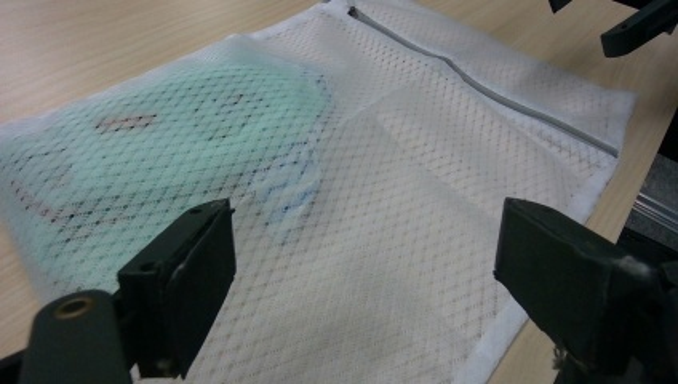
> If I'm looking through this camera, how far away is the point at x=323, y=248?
Estimated at 0.183 m.
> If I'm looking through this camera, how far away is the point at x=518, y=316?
Estimated at 0.171 m.
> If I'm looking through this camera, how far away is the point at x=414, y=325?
Estimated at 0.163 m.
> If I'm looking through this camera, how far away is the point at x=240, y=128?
Estimated at 0.200 m.
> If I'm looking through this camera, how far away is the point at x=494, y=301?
Estimated at 0.174 m.
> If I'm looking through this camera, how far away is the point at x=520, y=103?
Estimated at 0.278 m.
